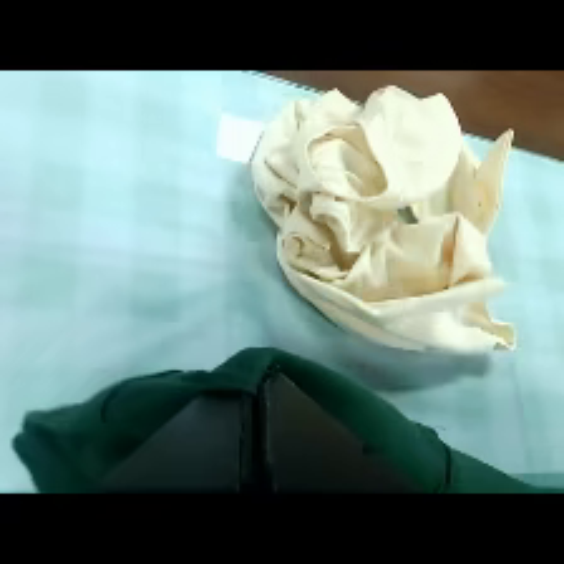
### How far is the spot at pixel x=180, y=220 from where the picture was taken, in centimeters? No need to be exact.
49 cm

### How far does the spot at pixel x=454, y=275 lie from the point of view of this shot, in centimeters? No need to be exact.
49 cm

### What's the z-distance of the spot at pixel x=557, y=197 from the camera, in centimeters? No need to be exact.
74 cm

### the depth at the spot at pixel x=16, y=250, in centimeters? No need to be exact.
42 cm

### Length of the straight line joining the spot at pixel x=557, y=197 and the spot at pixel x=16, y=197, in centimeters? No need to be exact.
62 cm

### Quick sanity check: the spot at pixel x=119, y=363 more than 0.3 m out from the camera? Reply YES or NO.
YES

